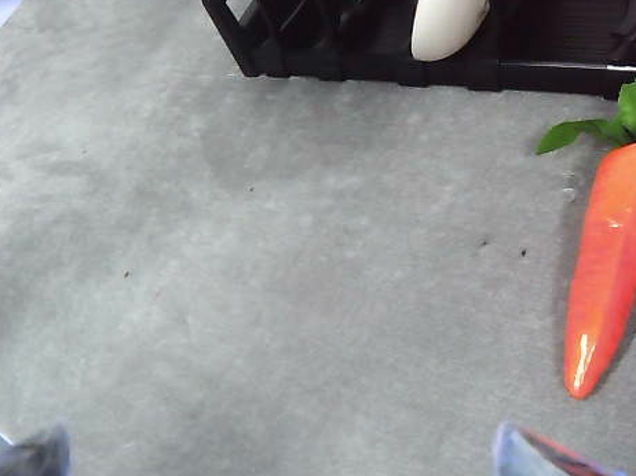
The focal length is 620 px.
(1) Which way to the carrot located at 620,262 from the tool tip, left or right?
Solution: Right.
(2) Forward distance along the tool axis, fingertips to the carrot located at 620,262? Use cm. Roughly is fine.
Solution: 19 centimetres.
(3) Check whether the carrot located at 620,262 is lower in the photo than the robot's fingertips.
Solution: No.
